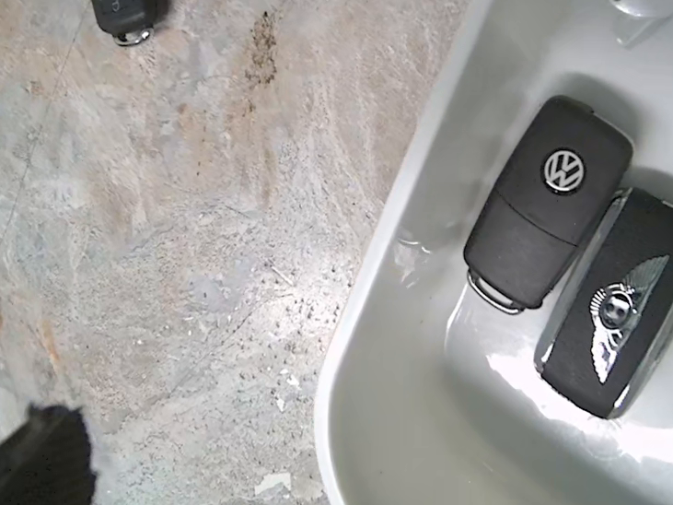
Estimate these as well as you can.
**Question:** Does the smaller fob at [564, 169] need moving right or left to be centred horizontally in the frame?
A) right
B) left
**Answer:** B) left

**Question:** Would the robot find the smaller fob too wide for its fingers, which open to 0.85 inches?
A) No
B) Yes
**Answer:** B) Yes

